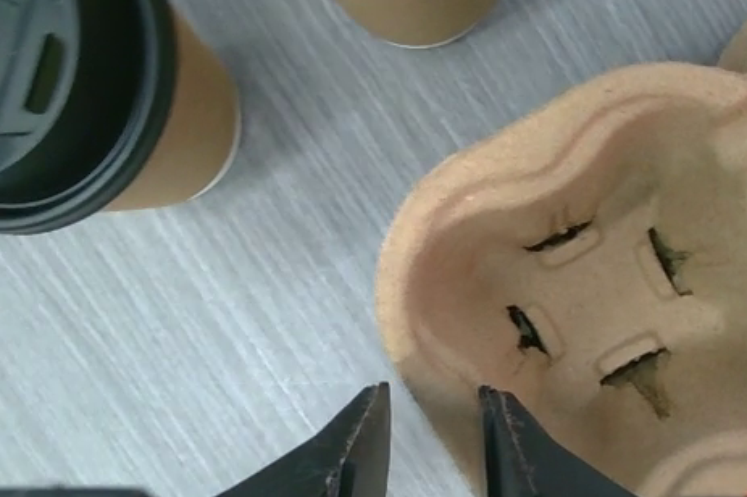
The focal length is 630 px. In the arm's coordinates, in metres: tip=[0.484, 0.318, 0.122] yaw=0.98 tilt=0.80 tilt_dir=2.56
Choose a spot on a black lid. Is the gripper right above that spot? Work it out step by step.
Black lid: at (52, 42)
Where the gripper would land: (436, 403)
Error right in the image ≈ -0.086 m
Error up in the image ≈ 0.080 m
Image right, in the arm's axes = (cos(yaw), sin(yaw)) = (cos(0.98), sin(0.98)) = (0.557, 0.830)
Image up, in the arm's axes = (-sin(yaw), cos(yaw)) = (-0.830, 0.557)
Move = error right · image right + error up · image up = -0.086 · (0.557, 0.830) + 0.080 · (-0.830, 0.557) = (-0.114, -0.027) m
Target = tip + move = (0.484, 0.318) + (-0.114, -0.027) = (0.370, 0.291) m
Length of the move = √((-0.114)² + (-0.027)²) = 0.117 m
Lined up (within 0.02 m)? 0.117 ≥ 0.02, so no
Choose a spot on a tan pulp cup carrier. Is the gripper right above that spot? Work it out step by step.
Tan pulp cup carrier: at (680, 257)
Where the gripper would land: (436, 403)
Error right in the image ≈ 0.070 m
Error up in the image ≈ 0.036 m
Image right, in the arm's axes = (cos(yaw), sin(yaw)) = (cos(0.98), sin(0.98)) = (0.557, 0.830)
Image up, in the arm's axes = (-sin(yaw), cos(yaw)) = (-0.830, 0.557)
Move = error right · image right + error up · image up = 0.070 · (0.557, 0.830) + 0.036 · (-0.830, 0.557) = (0.009, 0.078) m
Target = tip + move = (0.484, 0.318) + (0.009, 0.078) = (0.493, 0.396) m
Length of the move = √(0.009² + 0.078²) = 0.079 m
Lined up (within 0.02 m)? 0.079 ≥ 0.02, so no
